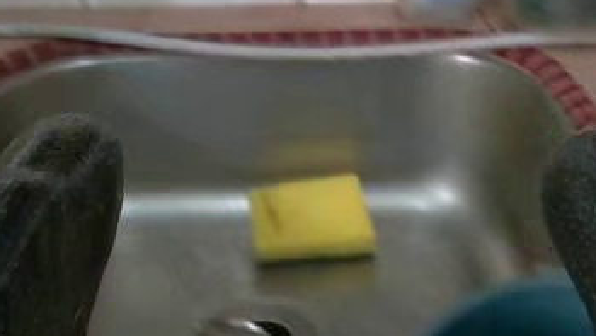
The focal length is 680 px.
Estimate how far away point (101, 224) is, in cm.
9.2
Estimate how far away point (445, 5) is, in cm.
52.9
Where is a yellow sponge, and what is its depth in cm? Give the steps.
Pixel: (315, 217)
Opposite edges: (254, 227), (368, 213)
Size in pixels = √((368 − 254)² + (227 − 213)²) = 115 px
Actual size ≈ 9.1 cm
Depth = focal length × actual size / size in pixels = 680 × 9.1 / 115 = 53.8 cm
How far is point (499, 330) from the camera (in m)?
0.147
